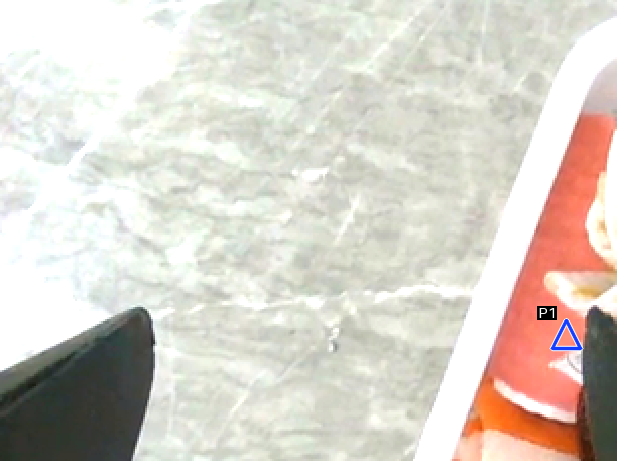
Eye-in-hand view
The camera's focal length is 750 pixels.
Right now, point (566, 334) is 0.19 metres from the gripper tips.
